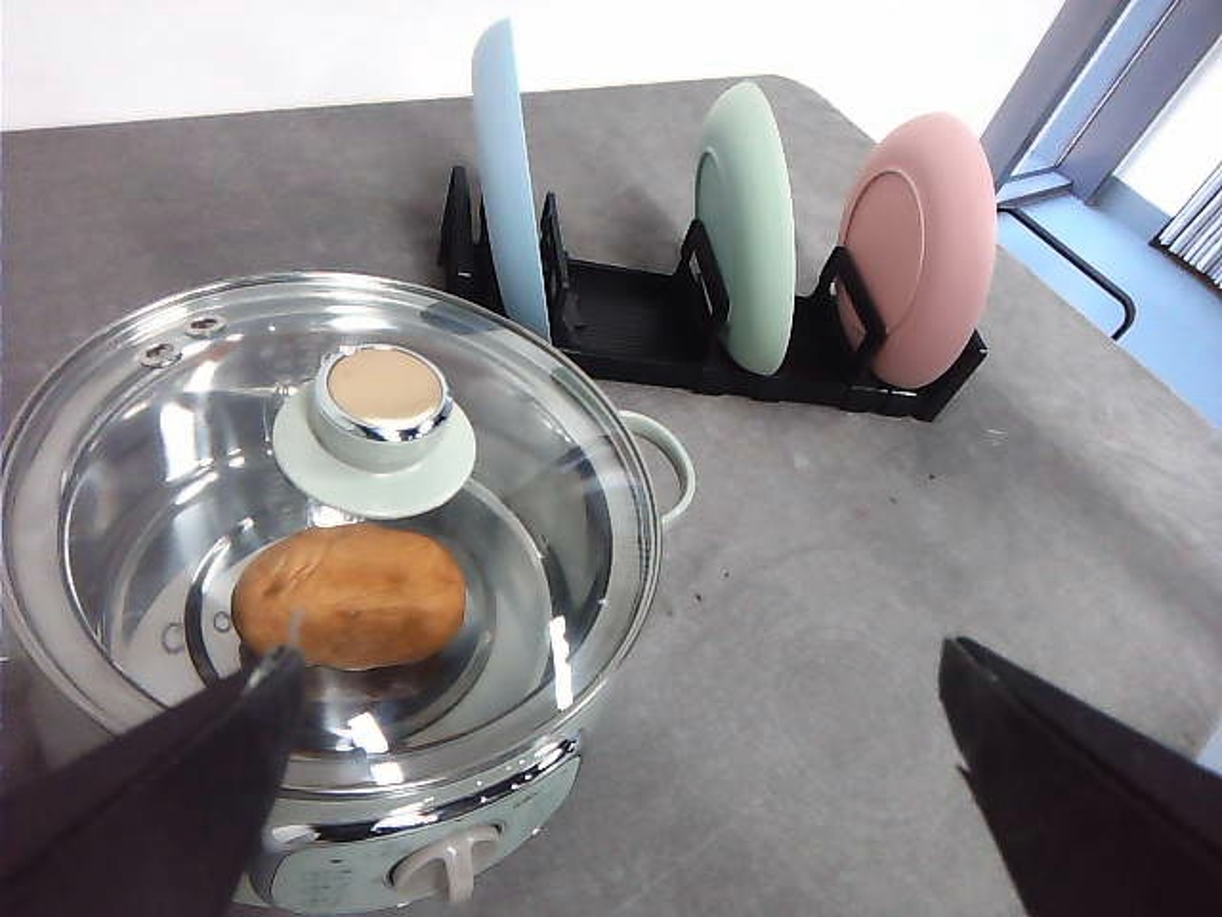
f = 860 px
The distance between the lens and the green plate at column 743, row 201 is 52.5 centimetres.
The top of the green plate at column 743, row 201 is 20.1 centimetres above the counter.
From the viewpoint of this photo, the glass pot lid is 38.0 centimetres away.
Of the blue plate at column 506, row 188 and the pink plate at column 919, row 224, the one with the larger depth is the pink plate.
